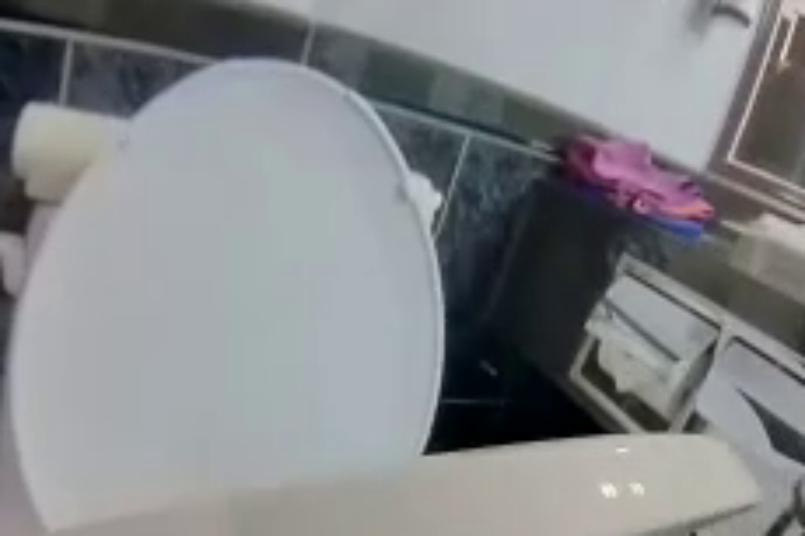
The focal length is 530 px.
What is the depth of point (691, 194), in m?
0.643
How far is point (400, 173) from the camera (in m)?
0.420
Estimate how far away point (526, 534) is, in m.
0.075
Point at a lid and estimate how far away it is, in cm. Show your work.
Location: (232, 317)
Edges: (14, 319), (431, 243)
Span in the image = √((431 − 14)² + (319 − 243)²) = 424 px
True span ≈ 32.7 cm
Depth = focal length × true span / span in the image = 530 × 32.7 / 424 = 40.9 cm
